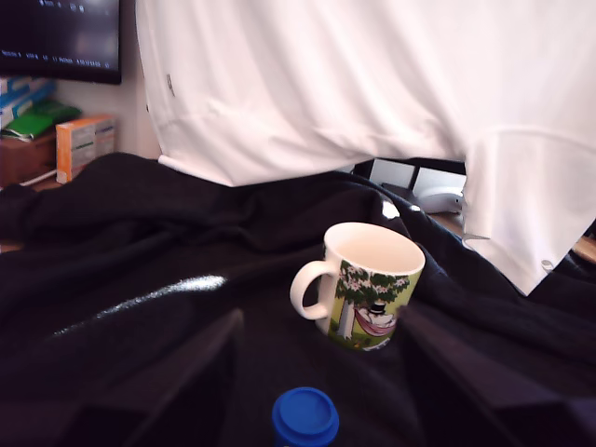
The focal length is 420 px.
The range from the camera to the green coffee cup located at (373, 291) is 30.7 cm.
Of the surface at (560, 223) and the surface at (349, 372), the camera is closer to the surface at (349, 372).
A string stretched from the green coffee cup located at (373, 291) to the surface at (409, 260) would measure 5.5 cm.
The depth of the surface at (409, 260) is 34.5 cm.
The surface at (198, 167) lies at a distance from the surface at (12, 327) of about 24.4 cm.
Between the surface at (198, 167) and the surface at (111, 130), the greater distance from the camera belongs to the surface at (111, 130).
